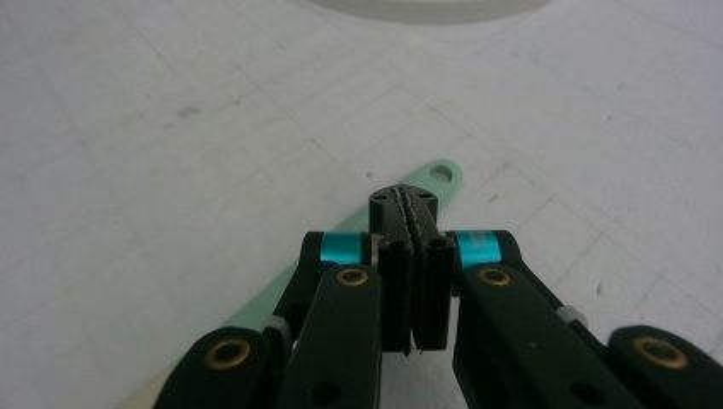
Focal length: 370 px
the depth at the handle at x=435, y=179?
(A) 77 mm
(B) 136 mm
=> B
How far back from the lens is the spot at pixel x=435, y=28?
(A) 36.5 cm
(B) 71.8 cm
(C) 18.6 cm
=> C
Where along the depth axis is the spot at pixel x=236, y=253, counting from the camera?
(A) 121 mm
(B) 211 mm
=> A
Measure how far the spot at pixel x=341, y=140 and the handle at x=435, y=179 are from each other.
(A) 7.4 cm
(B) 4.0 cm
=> B
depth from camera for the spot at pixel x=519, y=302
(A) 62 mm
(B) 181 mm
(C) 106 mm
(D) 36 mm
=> A
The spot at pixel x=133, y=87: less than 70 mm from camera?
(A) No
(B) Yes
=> A
